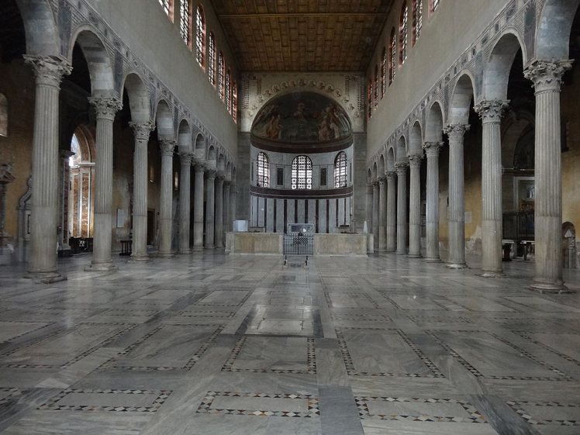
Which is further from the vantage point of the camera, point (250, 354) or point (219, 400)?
point (250, 354)

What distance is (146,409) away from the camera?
11.4 feet

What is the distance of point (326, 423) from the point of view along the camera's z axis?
129 inches

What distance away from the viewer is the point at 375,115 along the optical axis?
3444cm

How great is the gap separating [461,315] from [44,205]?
9.66 meters

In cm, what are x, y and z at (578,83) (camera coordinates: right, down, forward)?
(1044, -485, 1622)

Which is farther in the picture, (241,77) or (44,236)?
(241,77)

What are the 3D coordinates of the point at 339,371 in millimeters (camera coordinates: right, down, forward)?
(484, 1515, 4406)

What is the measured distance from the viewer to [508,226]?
75.1ft

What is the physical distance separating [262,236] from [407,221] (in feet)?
52.2

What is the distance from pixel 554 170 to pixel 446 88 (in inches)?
306

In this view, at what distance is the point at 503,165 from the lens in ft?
75.3

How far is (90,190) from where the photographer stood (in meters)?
24.3

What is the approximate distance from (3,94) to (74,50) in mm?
3036

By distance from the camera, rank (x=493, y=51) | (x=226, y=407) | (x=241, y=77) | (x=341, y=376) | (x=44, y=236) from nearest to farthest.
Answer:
(x=226, y=407), (x=341, y=376), (x=44, y=236), (x=493, y=51), (x=241, y=77)

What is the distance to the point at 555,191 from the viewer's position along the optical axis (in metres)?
10.3

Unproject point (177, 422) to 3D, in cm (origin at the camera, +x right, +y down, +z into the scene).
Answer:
(-81, 149, 325)

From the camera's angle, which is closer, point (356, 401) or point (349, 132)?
point (356, 401)

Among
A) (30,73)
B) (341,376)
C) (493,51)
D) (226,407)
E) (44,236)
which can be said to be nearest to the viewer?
(226,407)

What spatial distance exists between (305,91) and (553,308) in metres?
33.7

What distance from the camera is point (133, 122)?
1775 centimetres

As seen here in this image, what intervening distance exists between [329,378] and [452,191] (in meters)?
14.0

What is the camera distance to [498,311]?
25.6 feet
